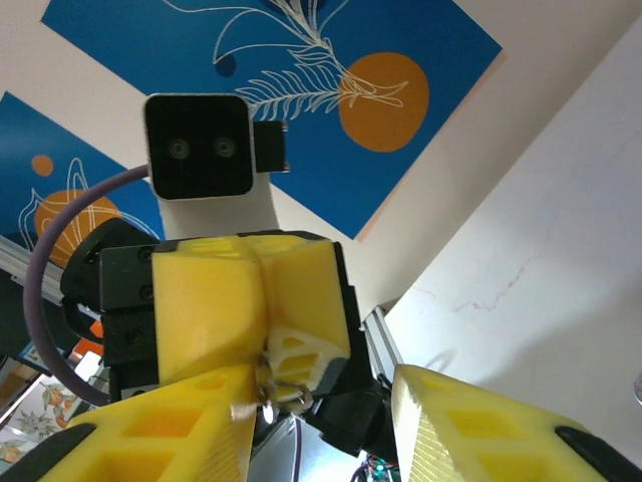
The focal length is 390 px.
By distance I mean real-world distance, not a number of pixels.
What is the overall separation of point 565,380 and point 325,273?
1.264 ft

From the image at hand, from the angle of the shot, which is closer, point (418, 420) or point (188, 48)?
point (418, 420)

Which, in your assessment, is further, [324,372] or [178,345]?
[324,372]

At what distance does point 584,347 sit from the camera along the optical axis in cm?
38.1

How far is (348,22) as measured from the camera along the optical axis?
0.634m

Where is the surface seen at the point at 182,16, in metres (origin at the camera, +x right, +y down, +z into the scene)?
(-0.215, -0.353, 0.617)

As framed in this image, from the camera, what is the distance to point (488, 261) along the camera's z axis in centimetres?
58.2

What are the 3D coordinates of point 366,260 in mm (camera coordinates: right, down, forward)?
(95, 41, 765)

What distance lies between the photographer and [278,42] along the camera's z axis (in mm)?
637

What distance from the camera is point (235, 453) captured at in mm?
76

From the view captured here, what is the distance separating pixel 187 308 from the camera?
0.092m

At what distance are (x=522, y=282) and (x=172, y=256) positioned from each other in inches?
19.89

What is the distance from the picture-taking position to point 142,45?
0.627 m

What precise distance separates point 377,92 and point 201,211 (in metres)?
0.572

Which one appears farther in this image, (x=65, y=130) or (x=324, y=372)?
(x=65, y=130)

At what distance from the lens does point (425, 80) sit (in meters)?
0.669

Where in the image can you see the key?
(266, 386)

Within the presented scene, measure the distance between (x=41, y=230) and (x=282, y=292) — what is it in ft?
2.654
